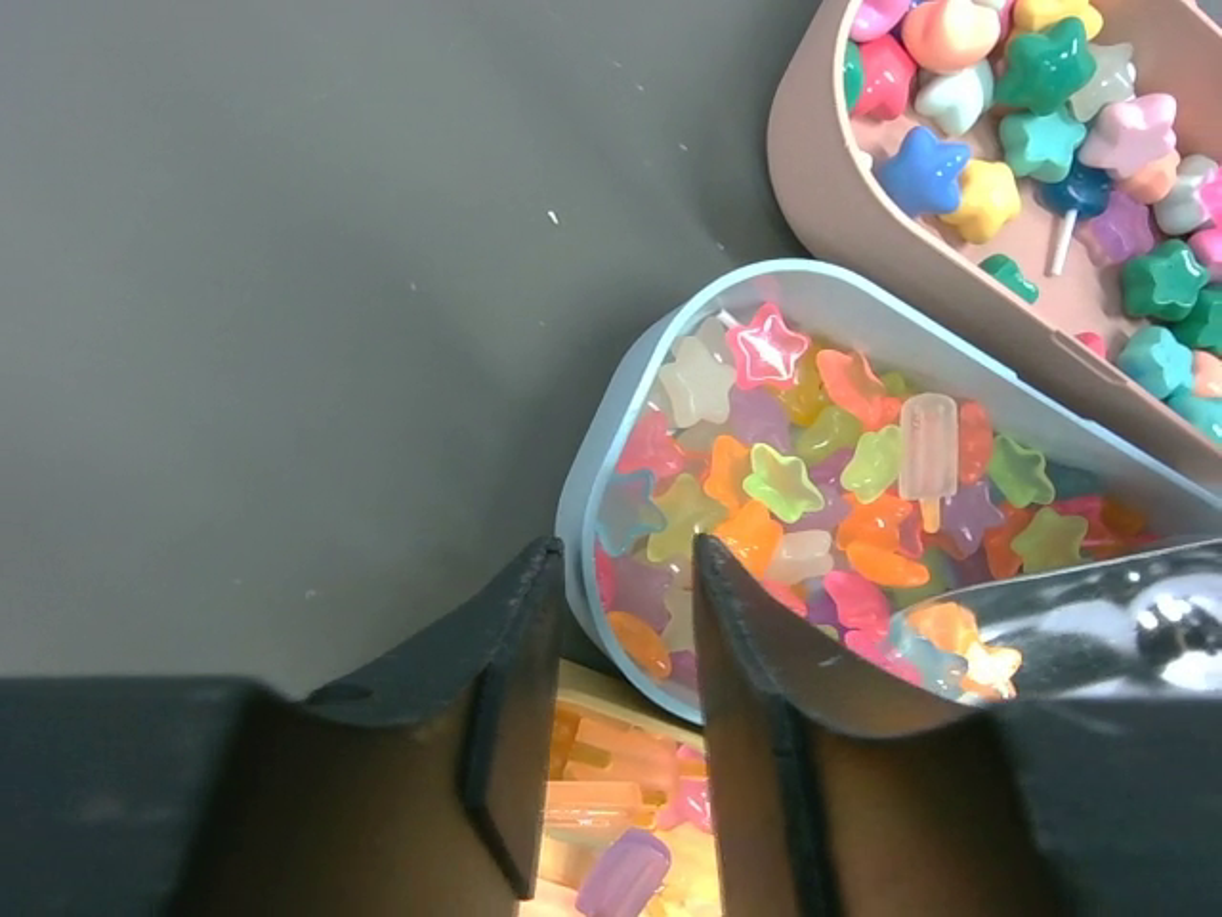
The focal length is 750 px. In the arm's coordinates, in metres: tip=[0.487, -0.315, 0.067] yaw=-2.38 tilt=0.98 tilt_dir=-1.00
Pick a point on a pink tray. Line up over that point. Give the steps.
Pink tray: pixel (833, 201)
Where the gripper would land: (596, 550)
Offset right in the picture ~ 0.055 m
Offset up in the picture ~ 0.082 m
Picture right, in the arm's axes = (cos(yaw), sin(yaw)) = (cos(-2.38), sin(-2.38)) = (-0.724, -0.690)
Picture up, in the arm's axes = (-sin(yaw), cos(yaw)) = (0.690, -0.724)
Move = offset right * picture right + offset up * picture up = 0.055 * (-0.724, -0.690) + 0.082 * (0.690, -0.724) = (0.017, -0.097) m
New position = tip + move = (0.487, -0.315) + (0.017, -0.097) = (0.504, -0.412) m
Length of the move = sqrt(0.017**2 + (-0.097)**2) = 0.098 m
Already lined up (within 0.02 m)? 0.098 >= 0.02, so no
